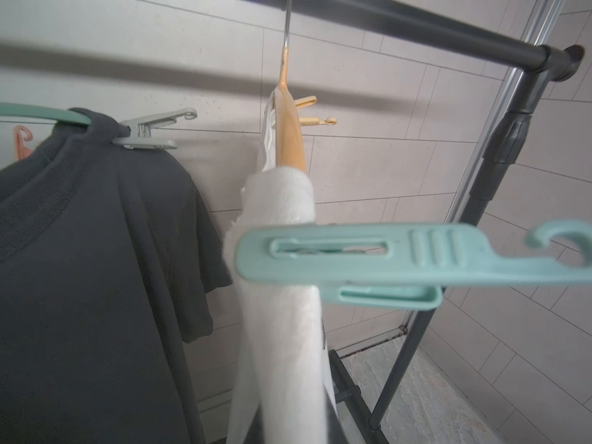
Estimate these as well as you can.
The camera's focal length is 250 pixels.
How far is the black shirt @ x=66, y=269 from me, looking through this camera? ~0.167 m
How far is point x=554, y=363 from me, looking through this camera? ~0.524 m
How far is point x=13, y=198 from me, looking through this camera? ~0.142 m
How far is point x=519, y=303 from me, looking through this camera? ~0.577 m
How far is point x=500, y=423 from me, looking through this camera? ~0.620 m
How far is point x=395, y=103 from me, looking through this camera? ~0.453 m
